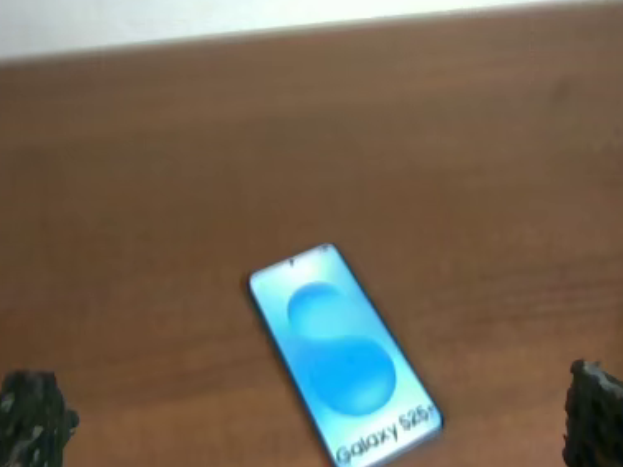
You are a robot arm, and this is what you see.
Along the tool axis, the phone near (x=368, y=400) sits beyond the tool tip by 184mm.
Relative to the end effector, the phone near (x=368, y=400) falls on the right.
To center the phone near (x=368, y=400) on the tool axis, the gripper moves 32mm right and 187mm down.
